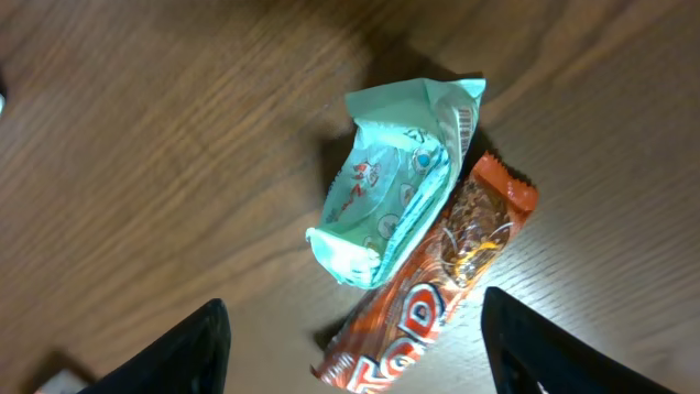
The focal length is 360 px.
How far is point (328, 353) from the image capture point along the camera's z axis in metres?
0.235

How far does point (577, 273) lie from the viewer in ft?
0.682

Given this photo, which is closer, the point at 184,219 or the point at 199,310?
the point at 199,310

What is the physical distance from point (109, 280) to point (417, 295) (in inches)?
8.26

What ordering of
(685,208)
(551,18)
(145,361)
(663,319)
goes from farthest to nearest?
(663,319), (685,208), (551,18), (145,361)

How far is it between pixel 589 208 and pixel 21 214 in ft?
1.161

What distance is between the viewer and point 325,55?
18.5cm

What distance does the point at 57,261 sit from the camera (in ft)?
0.802

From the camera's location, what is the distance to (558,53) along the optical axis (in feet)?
0.568

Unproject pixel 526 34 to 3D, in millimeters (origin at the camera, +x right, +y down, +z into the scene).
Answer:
(86, -79, 172)

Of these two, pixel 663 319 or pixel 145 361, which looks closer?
pixel 145 361

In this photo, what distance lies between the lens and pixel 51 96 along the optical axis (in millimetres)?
207

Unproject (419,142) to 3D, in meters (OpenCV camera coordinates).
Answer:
(0.030, -0.023, 0.153)

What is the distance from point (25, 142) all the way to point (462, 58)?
264 millimetres

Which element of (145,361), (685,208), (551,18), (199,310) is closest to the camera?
(145,361)

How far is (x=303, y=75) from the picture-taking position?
189 millimetres

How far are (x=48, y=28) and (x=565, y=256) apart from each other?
0.318 m

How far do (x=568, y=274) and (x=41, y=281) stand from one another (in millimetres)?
352

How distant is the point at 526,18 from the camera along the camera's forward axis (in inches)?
6.69

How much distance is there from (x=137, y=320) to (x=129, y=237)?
0.067 m

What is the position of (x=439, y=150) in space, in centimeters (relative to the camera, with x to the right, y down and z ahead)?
(3.8, -2.0, 15.0)

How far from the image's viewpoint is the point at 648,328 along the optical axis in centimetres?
21.4

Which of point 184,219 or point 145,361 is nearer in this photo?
point 145,361
